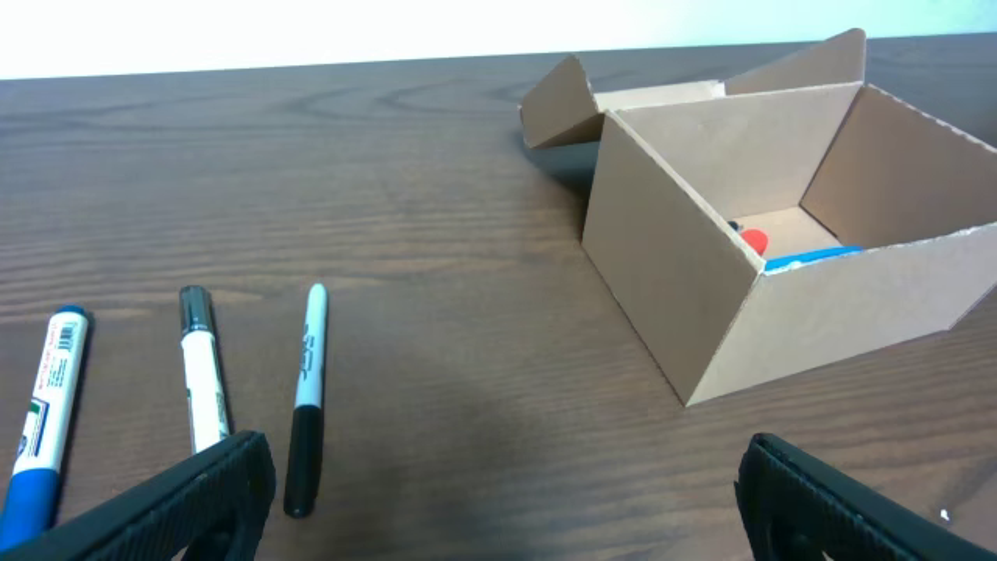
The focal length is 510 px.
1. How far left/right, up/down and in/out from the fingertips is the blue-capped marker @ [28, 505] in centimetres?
19.0cm left, then 9.8cm down, then 7.1cm forward.
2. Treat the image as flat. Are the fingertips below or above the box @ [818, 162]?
Below.
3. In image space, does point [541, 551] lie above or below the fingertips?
Below.
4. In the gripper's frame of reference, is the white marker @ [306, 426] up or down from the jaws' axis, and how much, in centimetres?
9.2cm down.
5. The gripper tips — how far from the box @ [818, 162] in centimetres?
37.2cm.
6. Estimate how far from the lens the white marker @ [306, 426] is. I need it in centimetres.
23.6cm.
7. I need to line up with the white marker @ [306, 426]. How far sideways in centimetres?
9.1cm left.
